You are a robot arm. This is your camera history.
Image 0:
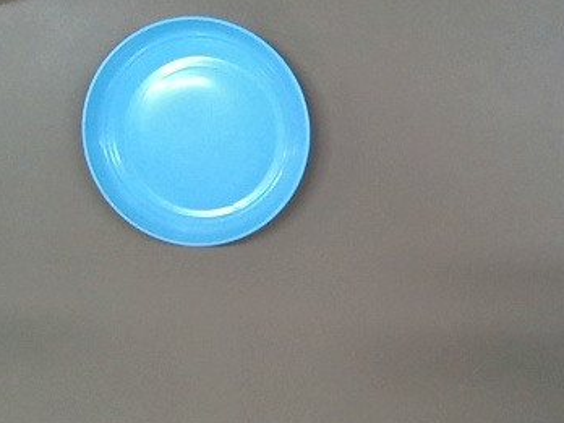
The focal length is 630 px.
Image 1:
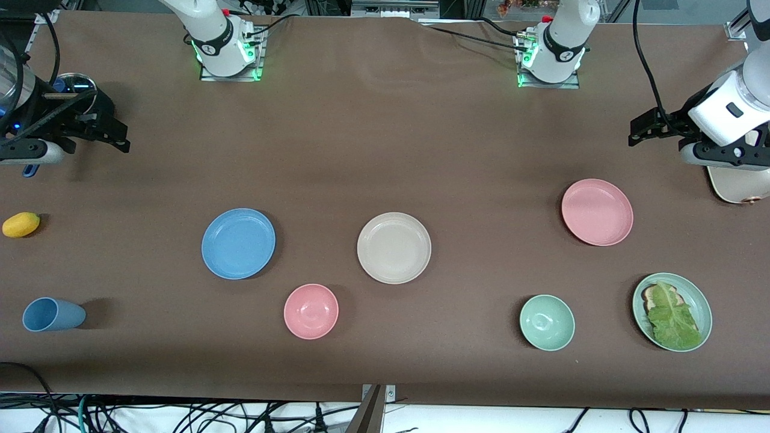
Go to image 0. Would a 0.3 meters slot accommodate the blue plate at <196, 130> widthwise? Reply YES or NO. YES
